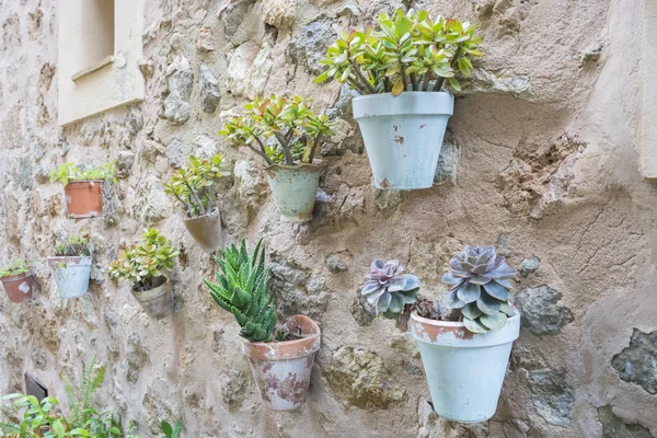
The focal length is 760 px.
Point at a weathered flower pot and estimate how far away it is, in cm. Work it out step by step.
Position in the image: (464, 366)
Opposite edges: (449, 322), (482, 421)
Size in pixels = sqrt((482 - 449)^2 + (421 - 322)^2) = 104 px
Physical size: about 16.8 cm
Depth = focal length * physical size / size in pixels = 760 * 16.8 / 104 = 122.8 cm
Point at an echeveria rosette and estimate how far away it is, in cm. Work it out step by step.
Position in the image: (480, 288)
Opposite edges: (472, 246), (487, 331)
Size in pixels = sqrt((487 - 472)^2 + (331 - 246)^2) = 86 px
Physical size: about 13.5 cm
Depth = focal length * physical size / size in pixels = 760 * 13.5 / 86 = 119.3 cm
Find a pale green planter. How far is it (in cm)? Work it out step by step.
Position in the image: (295, 189)
Opposite edges: (291, 165), (298, 221)
Size in pixels = sqrt((298 - 291)^2 + (221 - 165)^2) = 56 px
Physical size: about 11.7 cm
Depth = focal length * physical size / size in pixels = 760 * 11.7 / 56 = 158.8 cm
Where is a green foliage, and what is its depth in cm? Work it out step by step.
Position in the image: (402, 55)
Opposite edges: (323, 64), (479, 44)
Size in pixels = sqrt((479 - 323)^2 + (64 - 44)^2) = 157 px
Physical size: about 26.3 cm
Depth = focal length * physical size / size in pixels = 760 * 26.3 / 157 = 127.3 cm
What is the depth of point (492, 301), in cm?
119.6
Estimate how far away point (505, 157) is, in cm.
134.1
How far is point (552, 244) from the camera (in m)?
1.282
